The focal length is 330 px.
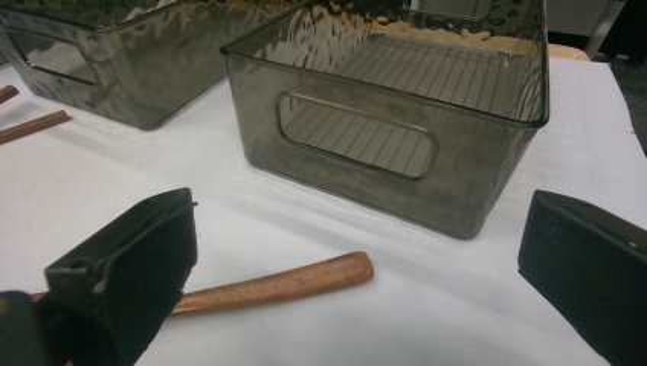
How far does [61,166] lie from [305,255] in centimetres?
18.4

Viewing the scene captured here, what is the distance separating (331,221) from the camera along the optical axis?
0.619ft

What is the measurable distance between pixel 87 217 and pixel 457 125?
0.20 meters

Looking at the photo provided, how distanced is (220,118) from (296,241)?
13.7 centimetres

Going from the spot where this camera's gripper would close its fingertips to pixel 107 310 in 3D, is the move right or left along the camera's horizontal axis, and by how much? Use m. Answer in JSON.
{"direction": "left", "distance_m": 0.043}

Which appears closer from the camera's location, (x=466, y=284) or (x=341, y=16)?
(x=466, y=284)

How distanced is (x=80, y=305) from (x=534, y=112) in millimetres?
166

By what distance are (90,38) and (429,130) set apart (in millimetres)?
212

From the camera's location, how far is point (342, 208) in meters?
0.20

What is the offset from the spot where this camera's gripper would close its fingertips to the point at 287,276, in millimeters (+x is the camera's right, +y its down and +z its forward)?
(-25, 38, 44)

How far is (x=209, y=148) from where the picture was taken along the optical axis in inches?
9.34

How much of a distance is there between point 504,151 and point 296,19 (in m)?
0.17

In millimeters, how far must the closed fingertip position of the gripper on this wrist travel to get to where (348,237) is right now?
73

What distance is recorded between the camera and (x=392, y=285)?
0.524 ft

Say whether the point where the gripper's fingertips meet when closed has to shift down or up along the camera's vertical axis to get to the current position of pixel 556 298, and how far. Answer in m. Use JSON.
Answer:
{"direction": "down", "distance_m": 0.021}

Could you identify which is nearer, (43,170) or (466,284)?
(466,284)

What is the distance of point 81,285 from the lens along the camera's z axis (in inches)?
1.98

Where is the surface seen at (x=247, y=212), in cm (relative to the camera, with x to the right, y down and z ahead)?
(-4.4, 1.8, 19.4)

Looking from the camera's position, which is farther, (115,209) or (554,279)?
(115,209)

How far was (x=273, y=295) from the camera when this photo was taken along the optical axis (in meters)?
0.15

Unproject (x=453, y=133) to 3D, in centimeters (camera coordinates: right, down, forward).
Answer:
(5.5, -2.1, 14.0)

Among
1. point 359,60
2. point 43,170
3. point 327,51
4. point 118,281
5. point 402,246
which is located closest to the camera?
point 118,281

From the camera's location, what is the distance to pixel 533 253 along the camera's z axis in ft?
0.27

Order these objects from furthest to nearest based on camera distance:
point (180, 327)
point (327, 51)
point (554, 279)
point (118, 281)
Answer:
point (327, 51) → point (180, 327) → point (554, 279) → point (118, 281)

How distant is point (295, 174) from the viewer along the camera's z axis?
0.675ft

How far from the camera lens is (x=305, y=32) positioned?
0.808ft

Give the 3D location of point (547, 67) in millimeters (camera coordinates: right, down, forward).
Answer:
(104, -54, 153)
